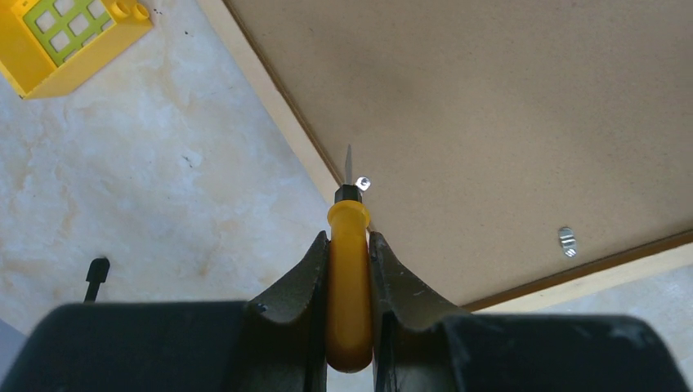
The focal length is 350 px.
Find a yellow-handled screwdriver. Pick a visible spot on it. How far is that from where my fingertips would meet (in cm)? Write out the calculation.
Where the fingertips would meet: pixel (352, 242), depth ≈ 14.9 cm
Yellow-handled screwdriver: pixel (347, 328), depth ≈ 9.8 cm
Forward = object depth - fingertip depth = 9.8 - 14.9 = -5.1 cm
Right of the fingertips ≈ -0.1 cm
Down from the fingertips ≈ 1.8 cm
Straight-line distance = √(forward² + right² + down²) = √((-5.1)² + (-0.1)² + 1.8²) = 5.4 cm
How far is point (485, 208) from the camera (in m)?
0.230
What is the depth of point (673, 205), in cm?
20.7
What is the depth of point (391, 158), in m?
0.229
